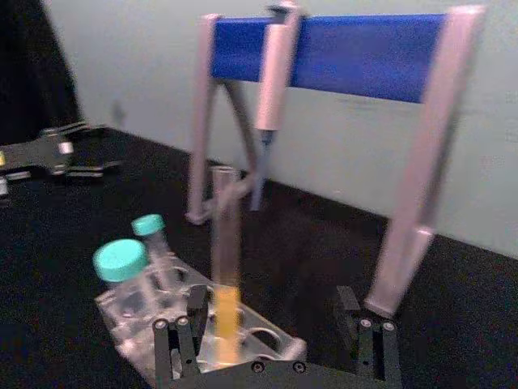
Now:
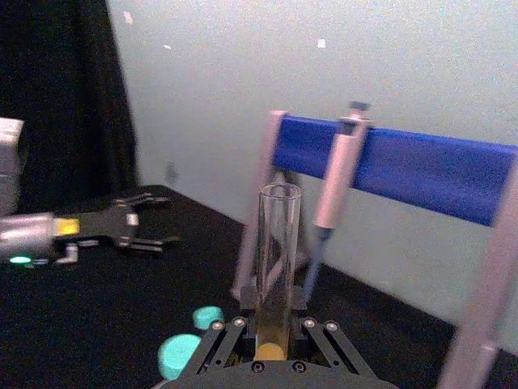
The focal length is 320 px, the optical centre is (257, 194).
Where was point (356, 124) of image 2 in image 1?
[287, 11]
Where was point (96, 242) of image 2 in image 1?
[27, 174]
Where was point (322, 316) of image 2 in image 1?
[276, 228]
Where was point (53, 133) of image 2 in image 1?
out of view
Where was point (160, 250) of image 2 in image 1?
[100, 175]
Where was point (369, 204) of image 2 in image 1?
[316, 115]
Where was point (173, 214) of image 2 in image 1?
[122, 153]
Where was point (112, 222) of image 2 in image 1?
[44, 152]
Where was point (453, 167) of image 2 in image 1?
[387, 47]
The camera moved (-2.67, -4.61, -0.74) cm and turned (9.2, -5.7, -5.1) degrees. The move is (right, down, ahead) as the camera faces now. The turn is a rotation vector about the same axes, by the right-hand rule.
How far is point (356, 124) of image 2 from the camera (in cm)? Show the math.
Same point in image 1: (287, 11)
Lens distortion: small
Without the rotation = (287, 11) rotated by (-9.2, 5.7, 5.1) degrees = (329, 76)
Parallax in y = 76 − 124 = -48 px
Pixels from centre = 76 − 194 = -118 px
Depth = (focal length × move down − pixels from centre × move ahead) / parallax = (320 × (-4.61) − (-118) × (-0.74)) / (-48) = (-1475.2 − 87.32) / (-48) = -1562.52 / (-48) = 32.6 cm
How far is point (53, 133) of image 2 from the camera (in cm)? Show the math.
Same point in image 1: out of view, so can't triangulate
Depth by eye ≈ 88.1 cm
